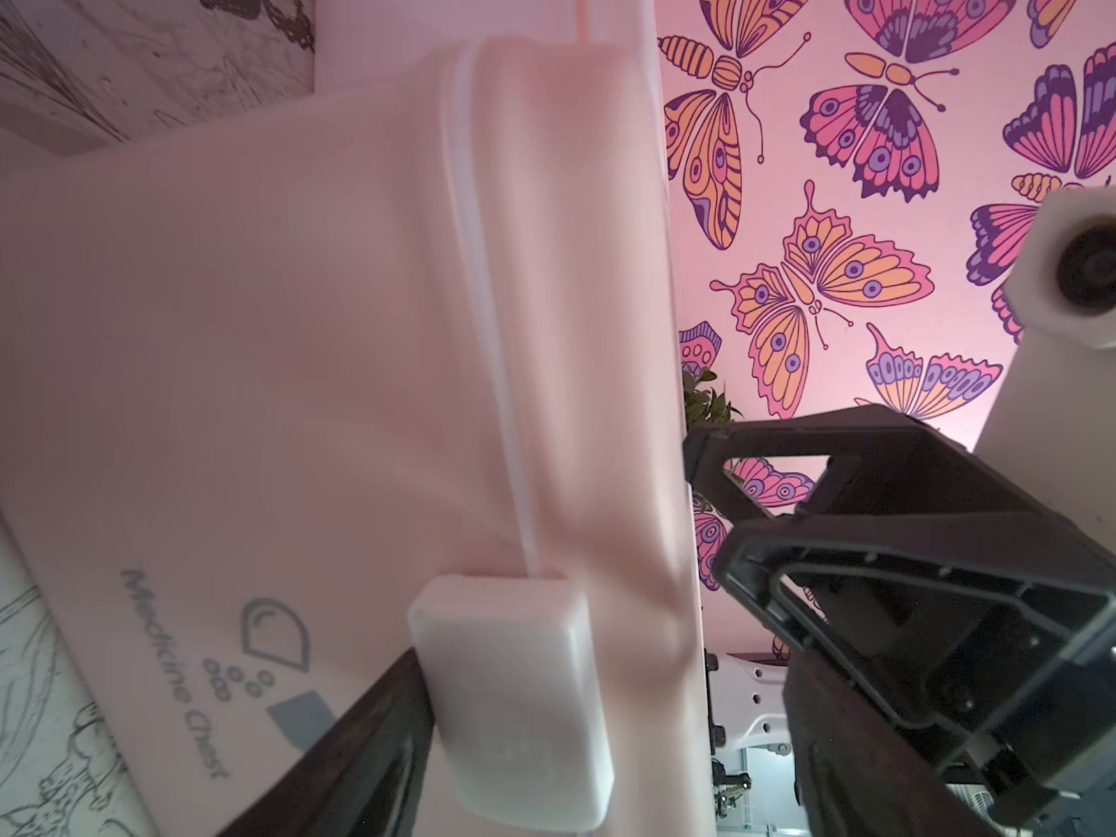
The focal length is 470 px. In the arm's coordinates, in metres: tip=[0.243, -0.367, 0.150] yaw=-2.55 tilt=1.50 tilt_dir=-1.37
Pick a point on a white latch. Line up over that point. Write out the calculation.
White latch: pixel (513, 697)
Where the gripper would land: (272, 692)
Offset right in the picture ≈ -0.015 m (as if seen from straight overhead; perspective puts the point's pixel right of the landing spot)
Offset up in the picture ≈ -0.006 m
Picture right, in the arm's axes = (cos(yaw), sin(yaw)) = (cos(-2.55), sin(-2.55)) = (-0.830, -0.558)
Picture up, in the arm's axes = (-sin(yaw), cos(yaw)) = (0.558, -0.830)
Move = offset right × picture right + offset up × picture up = -0.015 × (-0.830, -0.558) + (-0.006) × (0.558, -0.830) = (0.009, 0.013) m
Goal = tip + move = (0.243, -0.367) + (0.009, 0.013) = (0.252, -0.354) m
Length of the move = √(0.009² + 0.013²) = 0.016 m
Lined up before moving (within 0.02 m)? 0.016 < 0.02, so yes
